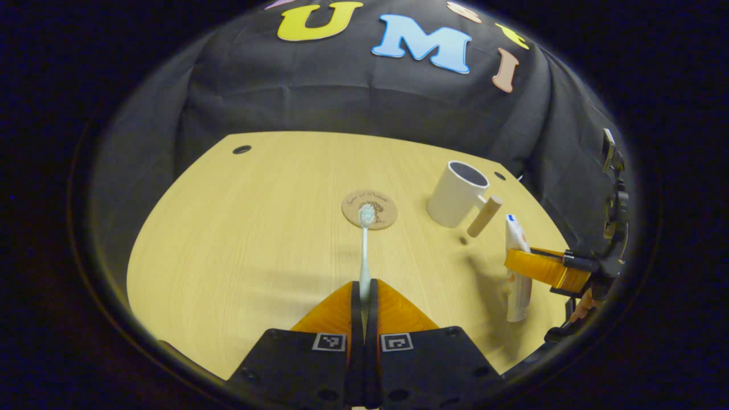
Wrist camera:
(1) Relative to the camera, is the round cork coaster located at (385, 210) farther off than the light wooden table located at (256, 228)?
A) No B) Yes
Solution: B)
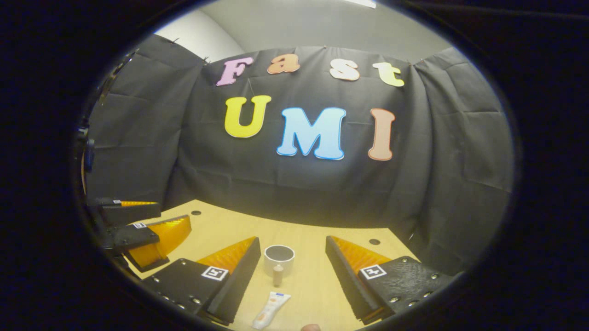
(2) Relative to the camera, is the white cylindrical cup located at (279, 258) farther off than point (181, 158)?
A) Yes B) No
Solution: B)
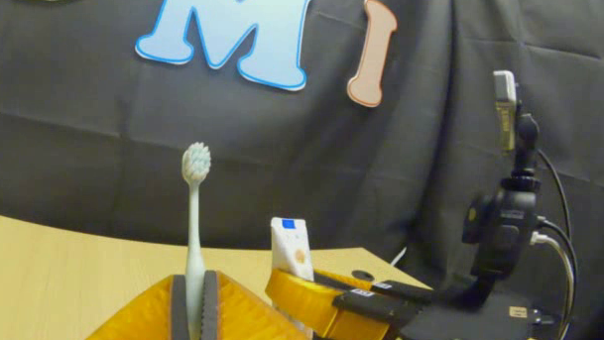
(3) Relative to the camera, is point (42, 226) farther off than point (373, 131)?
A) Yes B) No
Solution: B)
